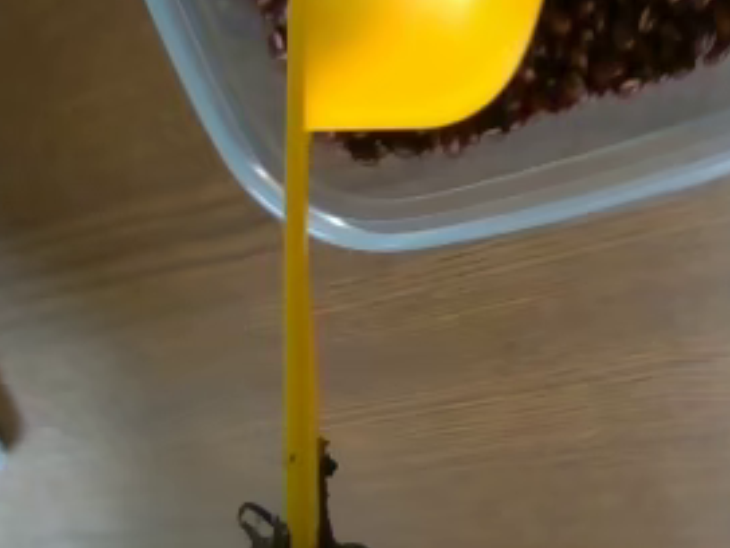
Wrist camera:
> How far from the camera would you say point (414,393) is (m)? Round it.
0.31
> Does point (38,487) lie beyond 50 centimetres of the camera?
Nope.
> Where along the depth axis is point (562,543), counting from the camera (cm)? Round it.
33
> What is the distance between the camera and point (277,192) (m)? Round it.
0.20
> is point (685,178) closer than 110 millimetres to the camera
Nope.
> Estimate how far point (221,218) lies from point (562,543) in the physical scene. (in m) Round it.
0.17
